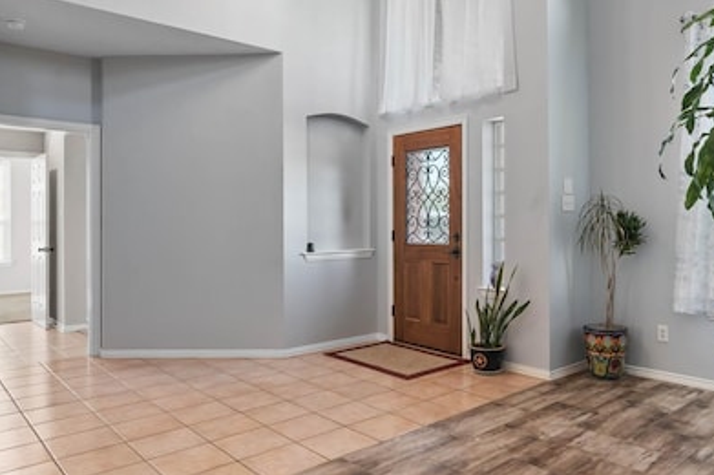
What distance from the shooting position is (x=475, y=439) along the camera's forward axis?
304 centimetres

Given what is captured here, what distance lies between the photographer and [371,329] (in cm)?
571

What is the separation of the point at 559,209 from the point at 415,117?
1.74 meters

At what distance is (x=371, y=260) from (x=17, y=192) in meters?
7.42

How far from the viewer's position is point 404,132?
5328mm

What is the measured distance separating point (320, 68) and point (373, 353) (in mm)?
2731

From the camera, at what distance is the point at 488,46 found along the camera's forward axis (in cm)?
446

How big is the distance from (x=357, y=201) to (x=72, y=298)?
11.2ft

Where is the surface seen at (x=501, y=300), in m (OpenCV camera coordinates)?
(1.19, 0.51, 4.40)

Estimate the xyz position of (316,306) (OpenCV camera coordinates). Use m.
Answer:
(-0.35, 0.65, 5.32)

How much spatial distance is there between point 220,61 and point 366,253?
225 cm

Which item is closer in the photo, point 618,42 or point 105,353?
point 618,42

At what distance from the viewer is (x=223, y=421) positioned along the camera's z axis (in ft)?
11.7

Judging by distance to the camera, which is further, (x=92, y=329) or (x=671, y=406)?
(x=92, y=329)

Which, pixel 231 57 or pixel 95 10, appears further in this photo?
pixel 231 57

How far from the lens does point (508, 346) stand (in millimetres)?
4405

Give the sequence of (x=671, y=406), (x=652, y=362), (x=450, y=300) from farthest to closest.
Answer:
(x=450, y=300), (x=652, y=362), (x=671, y=406)

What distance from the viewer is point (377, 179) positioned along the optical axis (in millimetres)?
5652

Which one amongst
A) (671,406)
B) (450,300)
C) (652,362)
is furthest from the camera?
(450,300)

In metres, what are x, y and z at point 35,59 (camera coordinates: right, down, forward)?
(-2.73, -1.54, 5.07)

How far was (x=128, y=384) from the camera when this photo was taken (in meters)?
4.44

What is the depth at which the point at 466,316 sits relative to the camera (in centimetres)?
479

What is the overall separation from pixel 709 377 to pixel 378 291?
307 cm
